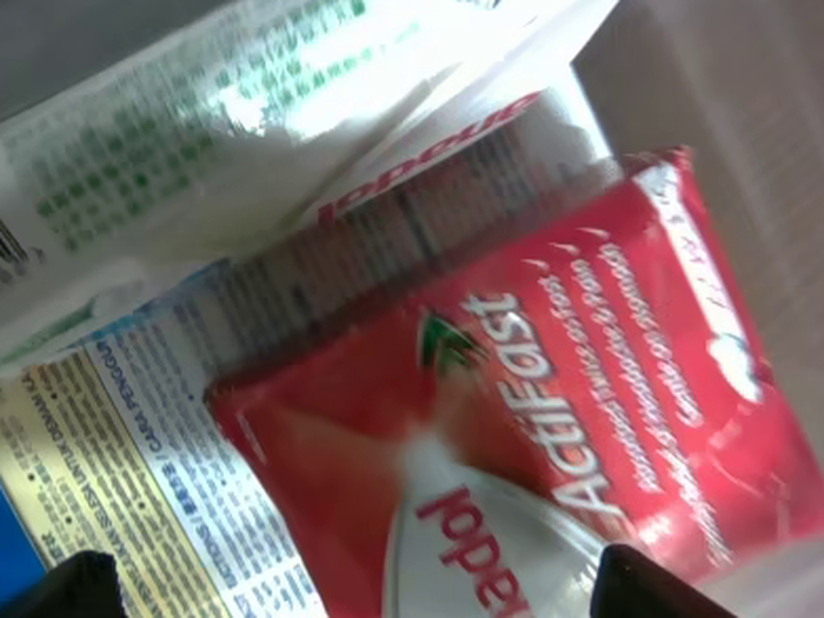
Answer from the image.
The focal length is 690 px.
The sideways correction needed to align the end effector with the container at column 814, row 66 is twelve centimetres to the right.
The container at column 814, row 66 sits seventeen centimetres from the camera.
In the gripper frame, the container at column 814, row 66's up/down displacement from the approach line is six centimetres up.
